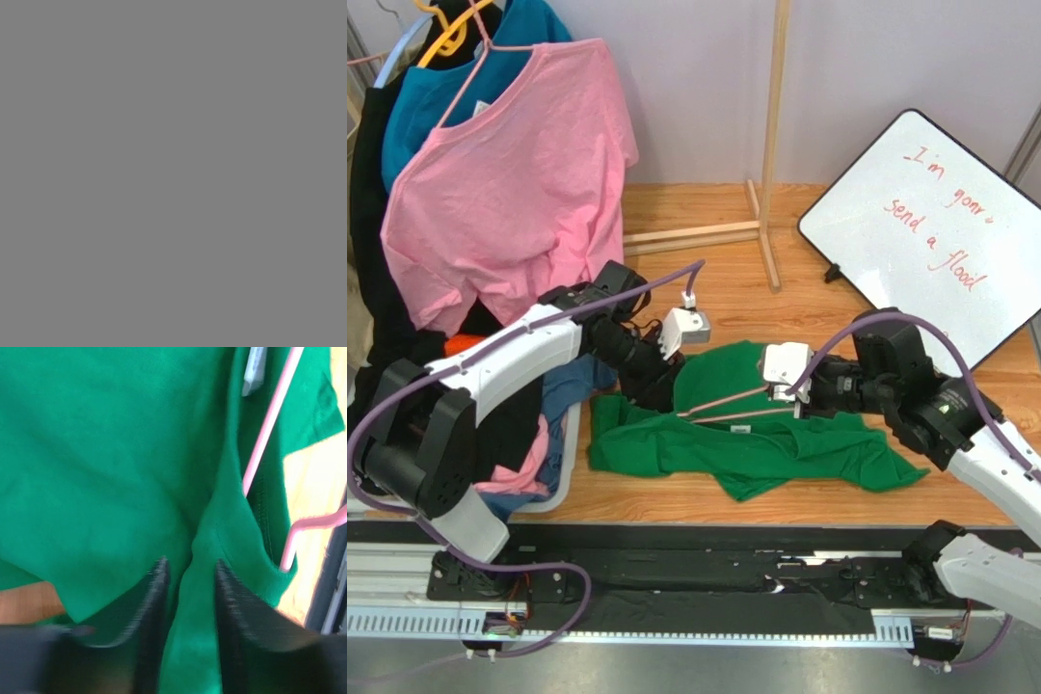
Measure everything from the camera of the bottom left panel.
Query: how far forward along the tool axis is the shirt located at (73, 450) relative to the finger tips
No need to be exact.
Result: 6 centimetres.
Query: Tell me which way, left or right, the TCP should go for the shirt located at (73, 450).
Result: Left.
